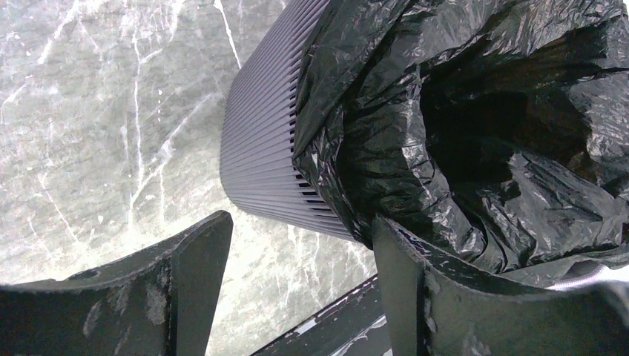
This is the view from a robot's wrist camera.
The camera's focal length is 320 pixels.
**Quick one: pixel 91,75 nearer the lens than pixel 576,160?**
No

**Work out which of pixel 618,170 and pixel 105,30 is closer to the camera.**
pixel 618,170

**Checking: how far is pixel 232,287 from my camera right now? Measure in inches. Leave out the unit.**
14.9

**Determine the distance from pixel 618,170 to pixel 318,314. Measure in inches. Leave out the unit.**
14.1

